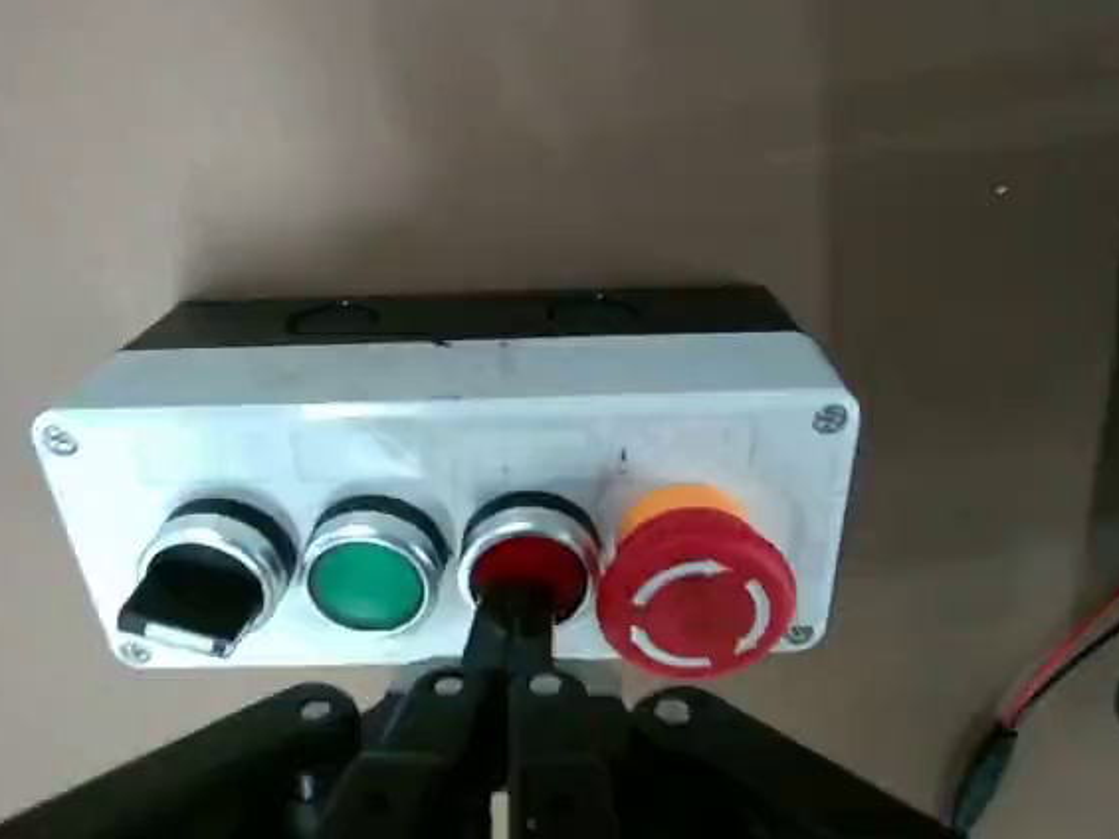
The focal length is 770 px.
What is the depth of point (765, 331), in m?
0.181
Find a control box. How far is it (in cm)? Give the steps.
Location: (292, 481)
Edge pixels: (48, 481), (848, 481)
Size in pixels = 848 - 48 = 800 px
True size ~ 16.8 cm
Distance from the camera = focal length * true size / size in pixels = 770 * 16.8 / 800 = 16.2 cm
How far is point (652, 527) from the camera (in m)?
0.149
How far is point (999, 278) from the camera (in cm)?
21.3
